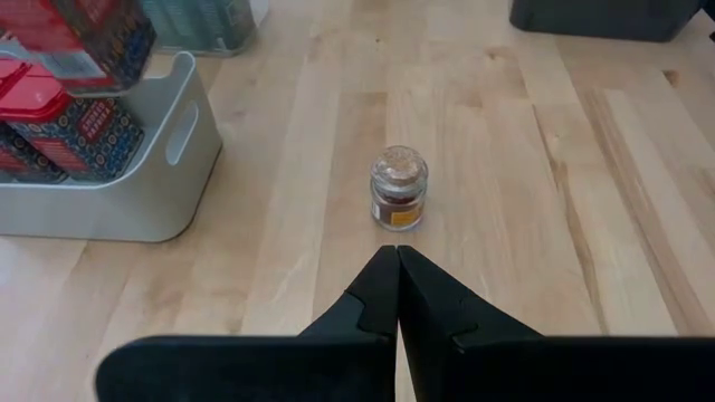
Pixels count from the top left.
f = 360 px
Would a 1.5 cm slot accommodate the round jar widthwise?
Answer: No.
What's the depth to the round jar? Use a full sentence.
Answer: The round jar appears at a camera distance of 23.5 cm.
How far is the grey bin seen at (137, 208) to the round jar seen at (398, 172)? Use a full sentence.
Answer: The actual distance between the grey bin seen at (137, 208) and the round jar seen at (398, 172) is close to 17.6 cm.
